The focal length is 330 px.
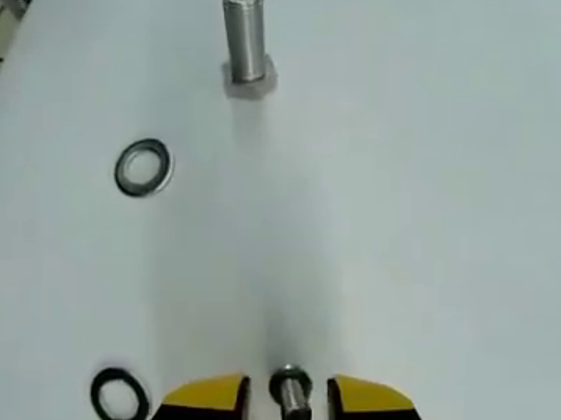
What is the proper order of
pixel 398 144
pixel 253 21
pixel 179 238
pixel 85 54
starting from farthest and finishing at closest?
pixel 85 54
pixel 398 144
pixel 179 238
pixel 253 21

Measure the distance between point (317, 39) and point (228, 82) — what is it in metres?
0.071

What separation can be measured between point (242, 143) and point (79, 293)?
122mm

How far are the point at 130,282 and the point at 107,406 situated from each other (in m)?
0.068

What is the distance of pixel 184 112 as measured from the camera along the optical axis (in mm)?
186

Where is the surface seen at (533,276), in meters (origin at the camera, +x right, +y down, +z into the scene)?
(0.157, 0.038, 0.159)

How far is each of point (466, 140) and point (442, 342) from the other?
12.4cm

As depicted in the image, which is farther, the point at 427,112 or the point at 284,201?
the point at 427,112

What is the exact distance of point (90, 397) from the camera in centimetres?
13.3

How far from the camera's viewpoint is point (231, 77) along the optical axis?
18.2 centimetres

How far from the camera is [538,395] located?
13.5 cm

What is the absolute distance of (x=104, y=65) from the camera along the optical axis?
201mm

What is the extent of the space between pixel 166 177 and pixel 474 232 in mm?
174

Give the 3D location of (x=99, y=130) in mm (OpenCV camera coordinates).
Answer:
(-112, -51, 182)

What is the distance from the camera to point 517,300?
0.508 ft

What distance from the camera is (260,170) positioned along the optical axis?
0.175 metres

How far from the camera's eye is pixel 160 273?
15.6 centimetres

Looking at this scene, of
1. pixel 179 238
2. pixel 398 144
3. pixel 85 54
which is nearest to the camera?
pixel 179 238

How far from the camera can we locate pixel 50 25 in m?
0.224

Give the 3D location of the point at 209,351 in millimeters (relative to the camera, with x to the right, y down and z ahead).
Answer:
(-34, 67, 145)

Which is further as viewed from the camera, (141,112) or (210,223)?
(141,112)

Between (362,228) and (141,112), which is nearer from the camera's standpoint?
(362,228)

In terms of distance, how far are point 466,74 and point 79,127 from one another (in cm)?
27.3
